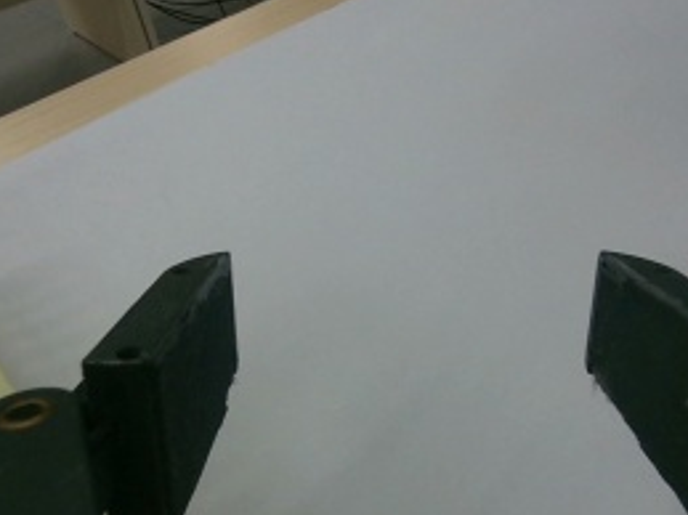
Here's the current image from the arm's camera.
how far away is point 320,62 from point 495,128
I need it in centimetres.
14.1 centimetres
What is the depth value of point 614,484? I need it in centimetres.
19.1 centimetres
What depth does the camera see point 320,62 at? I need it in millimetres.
404 millimetres
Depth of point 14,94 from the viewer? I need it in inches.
71.8 inches
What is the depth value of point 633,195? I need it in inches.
11.2 inches
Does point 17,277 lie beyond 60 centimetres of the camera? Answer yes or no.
No
